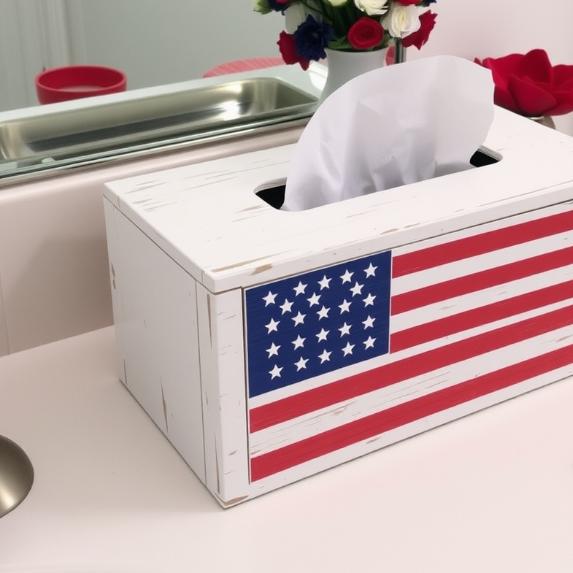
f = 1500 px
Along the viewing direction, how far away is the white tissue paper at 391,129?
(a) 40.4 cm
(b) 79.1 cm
(b) 79.1 cm
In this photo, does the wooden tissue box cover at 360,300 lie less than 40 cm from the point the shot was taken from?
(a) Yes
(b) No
(b) No
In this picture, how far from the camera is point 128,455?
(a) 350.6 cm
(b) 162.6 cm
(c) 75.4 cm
(c) 75.4 cm
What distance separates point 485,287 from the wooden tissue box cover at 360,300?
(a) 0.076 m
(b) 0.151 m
(a) 0.076 m
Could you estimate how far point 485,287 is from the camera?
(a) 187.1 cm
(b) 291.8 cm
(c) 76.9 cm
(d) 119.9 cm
(c) 76.9 cm
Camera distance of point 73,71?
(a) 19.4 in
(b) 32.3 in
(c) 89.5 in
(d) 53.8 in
(b) 32.3 in
